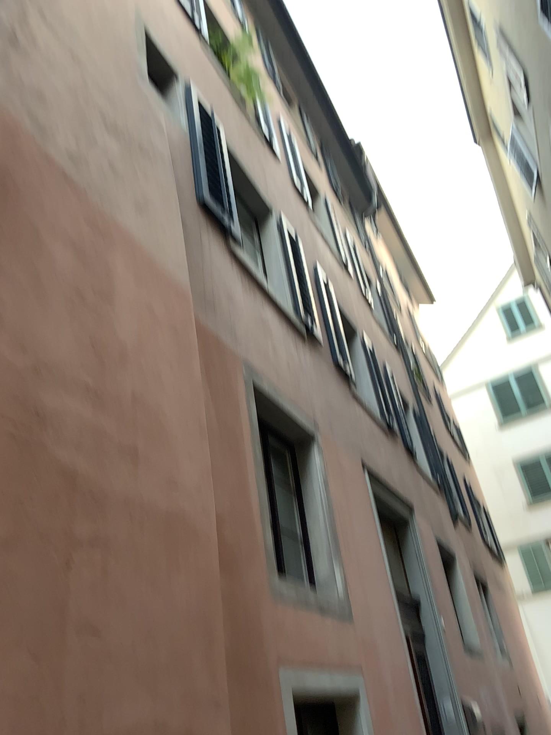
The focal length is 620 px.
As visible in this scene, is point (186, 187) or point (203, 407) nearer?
point (203, 407)

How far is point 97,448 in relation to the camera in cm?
209

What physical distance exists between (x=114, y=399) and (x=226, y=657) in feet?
3.81

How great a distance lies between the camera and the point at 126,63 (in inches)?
150

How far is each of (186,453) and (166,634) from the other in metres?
0.76

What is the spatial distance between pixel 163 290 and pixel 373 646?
3.05 m

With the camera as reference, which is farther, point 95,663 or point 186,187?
point 186,187

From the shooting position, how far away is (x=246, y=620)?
290 cm

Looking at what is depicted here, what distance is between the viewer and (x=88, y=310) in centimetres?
234

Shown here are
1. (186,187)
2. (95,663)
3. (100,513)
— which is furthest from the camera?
(186,187)

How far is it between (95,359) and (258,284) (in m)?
2.73

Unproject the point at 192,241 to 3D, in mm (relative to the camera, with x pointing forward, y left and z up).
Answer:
(3811, 521, 769)

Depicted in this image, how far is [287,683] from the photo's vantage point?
10.5 ft

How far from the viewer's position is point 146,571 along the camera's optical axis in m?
2.09

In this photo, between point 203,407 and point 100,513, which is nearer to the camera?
point 100,513

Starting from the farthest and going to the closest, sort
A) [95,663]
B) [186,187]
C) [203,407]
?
[186,187] > [203,407] > [95,663]

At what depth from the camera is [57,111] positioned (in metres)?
2.70

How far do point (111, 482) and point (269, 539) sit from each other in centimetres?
182

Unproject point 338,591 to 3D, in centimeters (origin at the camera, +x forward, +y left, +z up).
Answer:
(425, -43, -156)

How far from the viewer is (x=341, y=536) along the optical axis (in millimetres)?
4660

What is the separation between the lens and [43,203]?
231 centimetres

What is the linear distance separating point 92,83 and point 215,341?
1.51 meters

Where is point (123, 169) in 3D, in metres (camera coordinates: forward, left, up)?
(3.14, 0.78, 1.00)
